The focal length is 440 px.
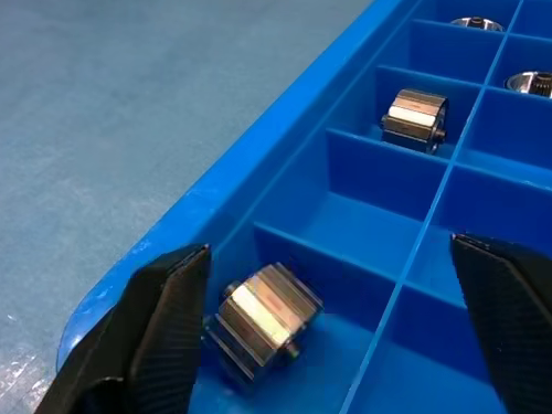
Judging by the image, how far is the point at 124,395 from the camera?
2.52 inches

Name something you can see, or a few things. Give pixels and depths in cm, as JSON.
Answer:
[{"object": "metal roller", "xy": [262, 318], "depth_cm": 12.8}]

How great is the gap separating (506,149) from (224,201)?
5.81 inches

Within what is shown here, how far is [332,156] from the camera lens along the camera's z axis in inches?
7.27

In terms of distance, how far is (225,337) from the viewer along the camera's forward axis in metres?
0.131

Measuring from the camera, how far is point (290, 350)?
133 millimetres

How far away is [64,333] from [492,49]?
0.733 feet

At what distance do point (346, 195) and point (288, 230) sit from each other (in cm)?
4.0

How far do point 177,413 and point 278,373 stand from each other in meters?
0.071

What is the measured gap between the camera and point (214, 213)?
12.8cm

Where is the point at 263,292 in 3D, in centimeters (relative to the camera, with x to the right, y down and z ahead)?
(-0.4, 2.6, 13.3)

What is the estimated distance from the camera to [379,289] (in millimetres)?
134

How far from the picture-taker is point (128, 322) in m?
0.071

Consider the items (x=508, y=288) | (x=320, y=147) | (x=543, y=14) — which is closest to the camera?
(x=508, y=288)

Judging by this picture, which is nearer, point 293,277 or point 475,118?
point 293,277

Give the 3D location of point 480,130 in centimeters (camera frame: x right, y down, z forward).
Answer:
(9.9, -3.7, 20.4)

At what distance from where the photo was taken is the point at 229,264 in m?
0.139

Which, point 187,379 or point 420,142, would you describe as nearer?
point 187,379
